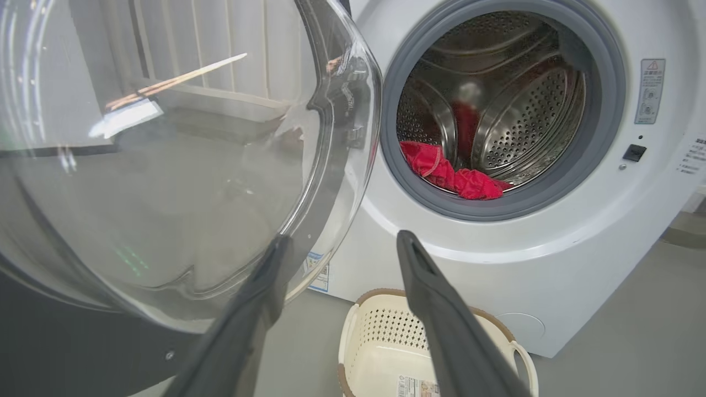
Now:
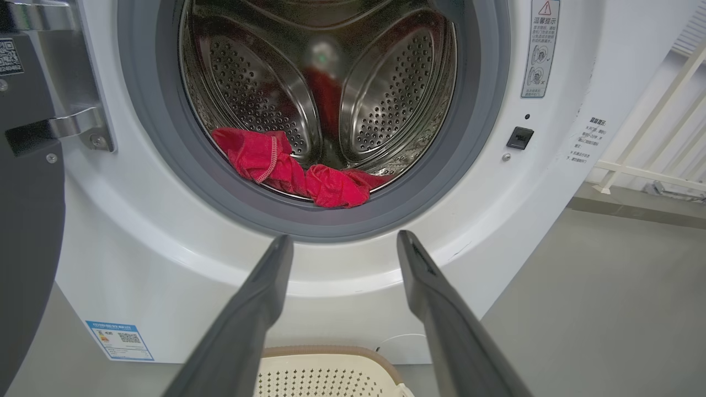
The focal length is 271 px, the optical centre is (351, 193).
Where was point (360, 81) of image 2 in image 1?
[497, 111]
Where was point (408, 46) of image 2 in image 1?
[542, 82]
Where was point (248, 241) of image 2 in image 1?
[417, 213]
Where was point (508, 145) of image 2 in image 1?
[624, 158]
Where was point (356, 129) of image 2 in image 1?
[487, 149]
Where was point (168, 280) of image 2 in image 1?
[363, 229]
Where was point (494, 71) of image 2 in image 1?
[611, 106]
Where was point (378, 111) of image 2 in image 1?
[509, 135]
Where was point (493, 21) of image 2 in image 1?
[610, 74]
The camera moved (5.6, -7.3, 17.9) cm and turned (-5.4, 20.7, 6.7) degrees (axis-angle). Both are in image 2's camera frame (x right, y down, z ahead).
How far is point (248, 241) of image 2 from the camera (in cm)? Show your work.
Same point in image 1: (417, 213)
Lens distortion: small
With the camera's turn undone = (417, 213) rotated by (5.4, -20.7, -6.7) degrees = (318, 185)
Disparity in x = 318 - 248 = 70 px
Pixels from centre = 318 - 351 = -33 px
Depth = (focal length * move right - pixels from centre * move ahead) / disparity = (271 * 5.6 - (-33) * 17.9) / 70 = (1517.6 - (-590.7)) / 70 = 2108.3 / 70 = 30.1 cm
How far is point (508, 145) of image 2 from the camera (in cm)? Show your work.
Same point in image 1: (624, 158)
Lens distortion: too large to triangulate
Depth ≈ 27.2 cm
